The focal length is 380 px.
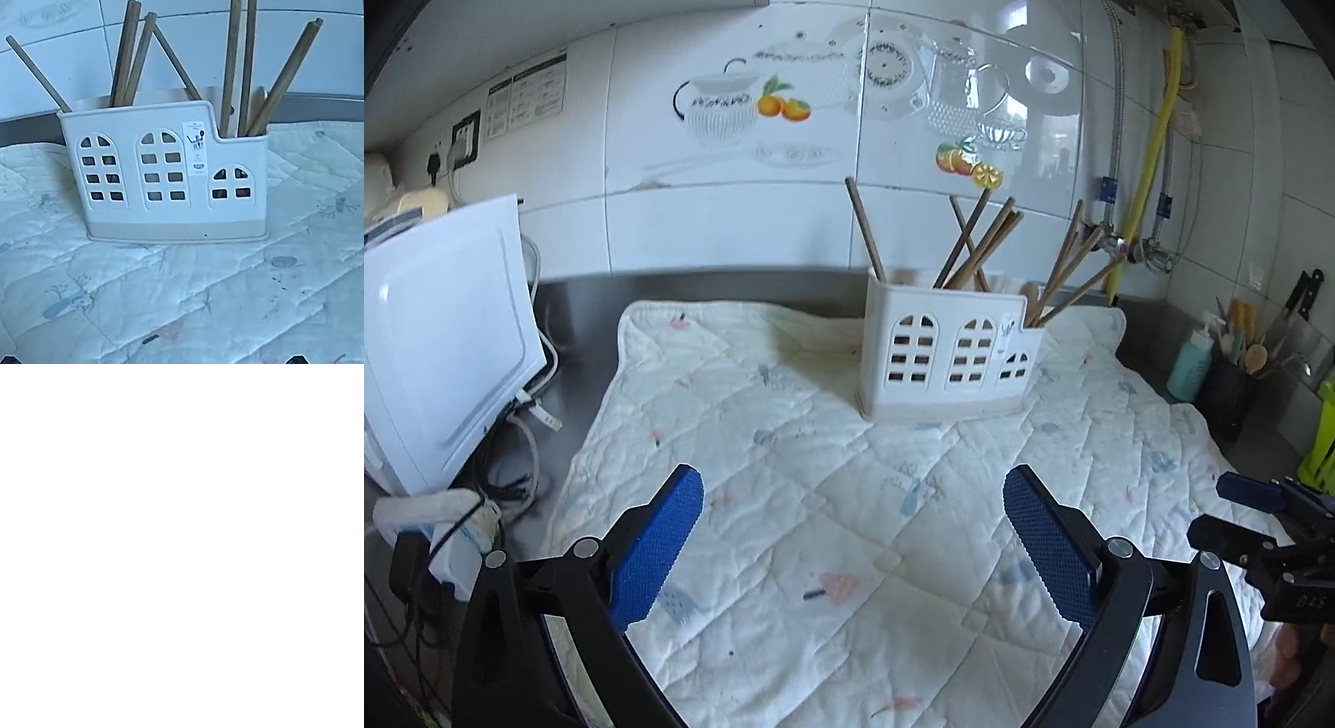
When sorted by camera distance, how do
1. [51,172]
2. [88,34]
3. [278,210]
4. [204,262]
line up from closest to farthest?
[204,262]
[278,210]
[88,34]
[51,172]

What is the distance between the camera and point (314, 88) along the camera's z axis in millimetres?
462

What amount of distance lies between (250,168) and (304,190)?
0.15 meters

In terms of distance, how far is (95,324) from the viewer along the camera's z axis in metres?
0.28

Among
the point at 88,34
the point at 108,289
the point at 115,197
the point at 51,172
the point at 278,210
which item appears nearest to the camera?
the point at 108,289

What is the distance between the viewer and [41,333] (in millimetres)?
276

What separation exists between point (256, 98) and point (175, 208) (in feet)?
0.44

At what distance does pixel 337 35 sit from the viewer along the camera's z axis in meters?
0.43

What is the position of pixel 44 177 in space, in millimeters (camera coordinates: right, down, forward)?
(-201, -12, 535)

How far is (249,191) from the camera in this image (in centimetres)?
35.5

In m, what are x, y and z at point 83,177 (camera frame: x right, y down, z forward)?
(-0.099, -0.006, 0.375)

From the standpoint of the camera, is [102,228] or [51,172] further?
[51,172]

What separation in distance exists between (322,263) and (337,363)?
0.12 metres

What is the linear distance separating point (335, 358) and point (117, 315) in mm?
173

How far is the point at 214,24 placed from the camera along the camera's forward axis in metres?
0.45

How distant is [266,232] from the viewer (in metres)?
0.38

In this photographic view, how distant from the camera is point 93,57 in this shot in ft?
1.62

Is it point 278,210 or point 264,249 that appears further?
point 278,210

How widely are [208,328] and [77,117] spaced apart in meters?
0.22

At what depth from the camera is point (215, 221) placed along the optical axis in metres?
0.37

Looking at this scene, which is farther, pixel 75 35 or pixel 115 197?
pixel 75 35

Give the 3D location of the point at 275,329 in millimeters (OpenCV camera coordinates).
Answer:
(71, 106, 260)

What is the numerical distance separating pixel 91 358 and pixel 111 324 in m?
0.04
